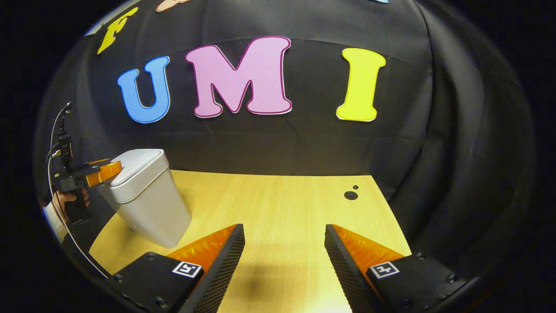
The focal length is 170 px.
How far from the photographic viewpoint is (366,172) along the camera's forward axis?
546 mm

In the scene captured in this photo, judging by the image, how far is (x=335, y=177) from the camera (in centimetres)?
56.8

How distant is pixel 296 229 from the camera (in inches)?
15.29

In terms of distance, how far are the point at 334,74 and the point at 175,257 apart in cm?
49.1

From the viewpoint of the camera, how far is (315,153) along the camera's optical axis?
20.87 inches

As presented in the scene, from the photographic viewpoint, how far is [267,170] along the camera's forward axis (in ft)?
1.95

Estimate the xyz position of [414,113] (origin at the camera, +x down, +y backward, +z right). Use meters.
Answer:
(-0.159, -0.396, 0.432)

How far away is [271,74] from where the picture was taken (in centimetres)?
40.3

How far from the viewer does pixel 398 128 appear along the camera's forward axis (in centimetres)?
43.4

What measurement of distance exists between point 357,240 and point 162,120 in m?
0.68

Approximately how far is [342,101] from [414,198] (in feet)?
1.55

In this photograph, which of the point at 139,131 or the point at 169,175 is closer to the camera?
the point at 169,175

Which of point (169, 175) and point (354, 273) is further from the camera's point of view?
point (169, 175)

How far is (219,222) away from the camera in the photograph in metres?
0.42

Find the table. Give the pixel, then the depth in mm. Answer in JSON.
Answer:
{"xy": [277, 214], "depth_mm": 440}

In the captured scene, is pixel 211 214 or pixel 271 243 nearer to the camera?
pixel 271 243

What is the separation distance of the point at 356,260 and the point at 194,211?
0.51 metres

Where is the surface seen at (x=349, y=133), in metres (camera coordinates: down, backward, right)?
(-0.079, -0.474, 0.215)
